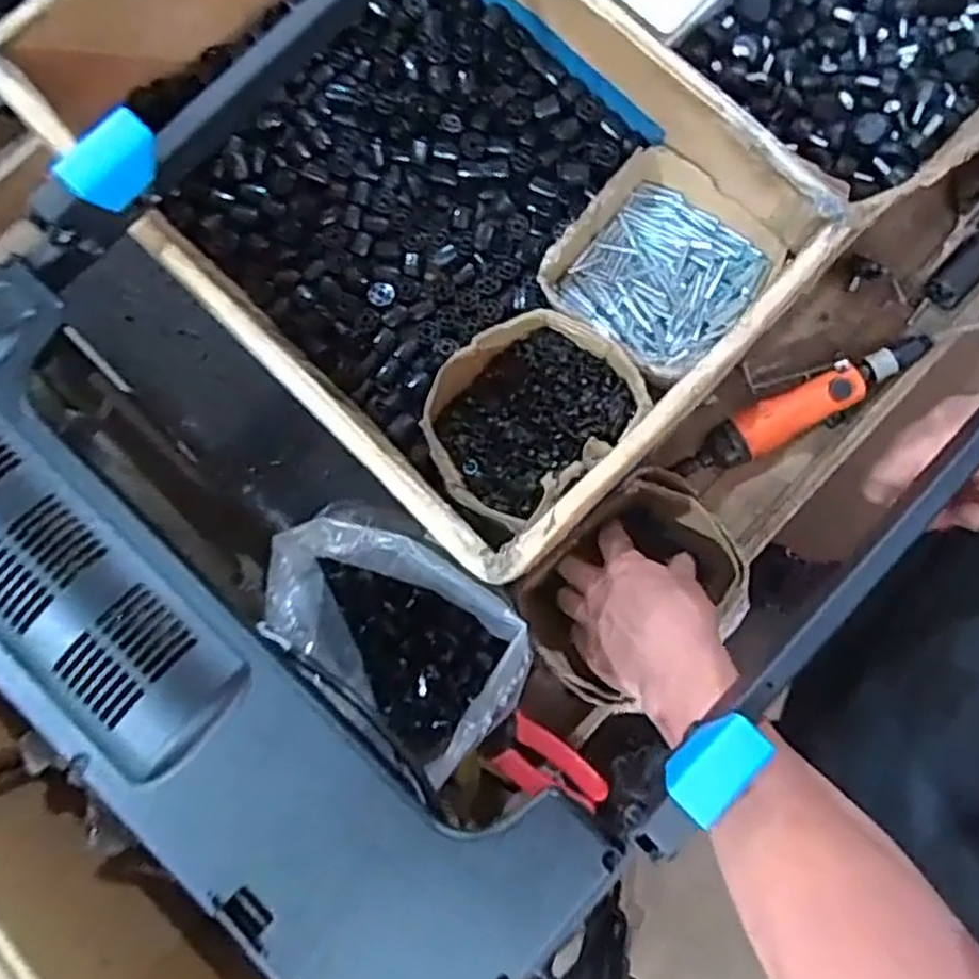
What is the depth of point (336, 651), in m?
0.49
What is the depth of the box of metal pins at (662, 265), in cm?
64.1
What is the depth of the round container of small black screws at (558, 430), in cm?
62.6
